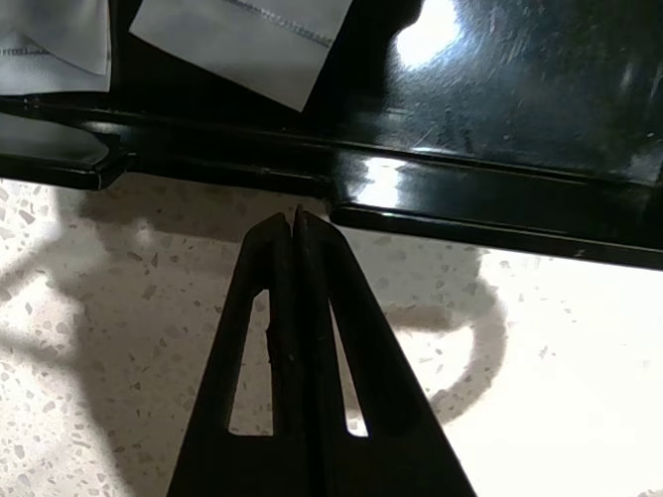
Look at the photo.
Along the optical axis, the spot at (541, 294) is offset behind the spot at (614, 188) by 0.03 m.
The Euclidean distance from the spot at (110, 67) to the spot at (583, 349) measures 0.15 m.
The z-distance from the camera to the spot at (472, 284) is 0.19 m.
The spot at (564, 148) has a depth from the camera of 0.16 m.
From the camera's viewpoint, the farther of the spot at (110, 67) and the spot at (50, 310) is the spot at (50, 310).
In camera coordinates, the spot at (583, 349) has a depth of 0.19 m.
